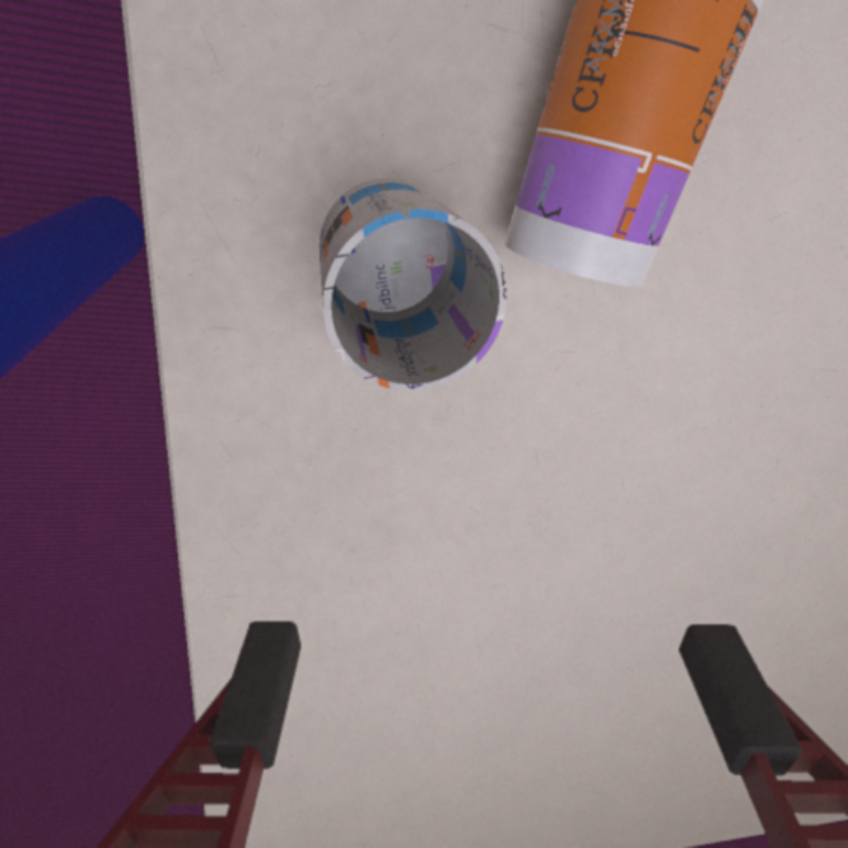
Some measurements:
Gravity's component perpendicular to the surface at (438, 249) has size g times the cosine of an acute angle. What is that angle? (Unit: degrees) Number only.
0

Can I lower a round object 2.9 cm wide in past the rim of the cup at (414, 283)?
Yep

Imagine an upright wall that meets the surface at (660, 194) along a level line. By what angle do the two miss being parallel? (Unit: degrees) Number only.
72

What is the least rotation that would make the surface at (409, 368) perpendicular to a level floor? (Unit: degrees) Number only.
0

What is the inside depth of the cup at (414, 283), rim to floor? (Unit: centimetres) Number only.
7.2

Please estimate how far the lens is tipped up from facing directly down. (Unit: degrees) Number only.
33

